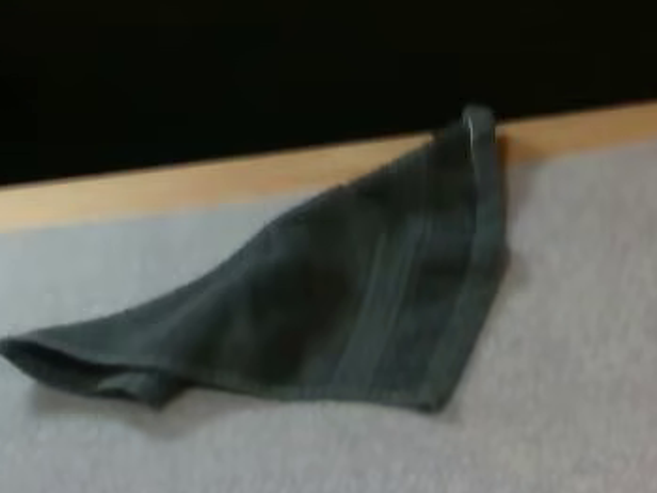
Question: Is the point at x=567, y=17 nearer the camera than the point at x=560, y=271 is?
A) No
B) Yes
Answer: A

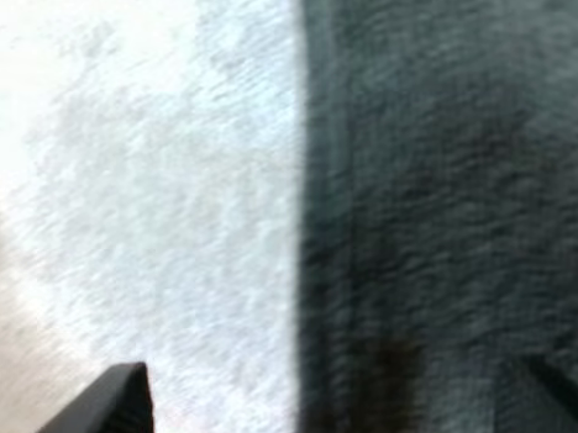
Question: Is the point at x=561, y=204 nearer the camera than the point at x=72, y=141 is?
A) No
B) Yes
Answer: B

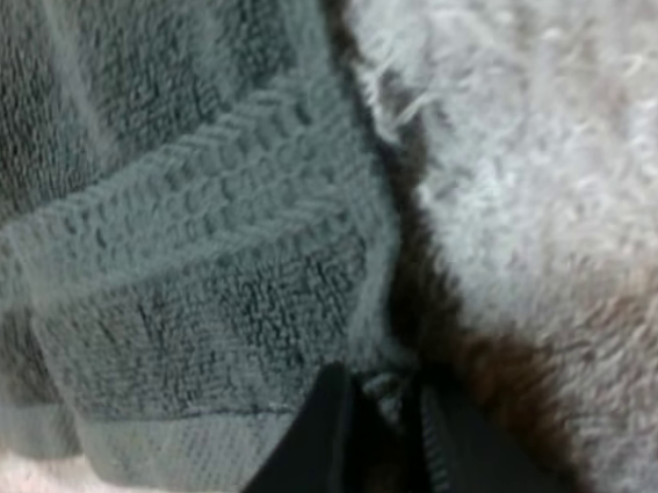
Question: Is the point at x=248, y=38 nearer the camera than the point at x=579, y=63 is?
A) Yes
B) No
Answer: B

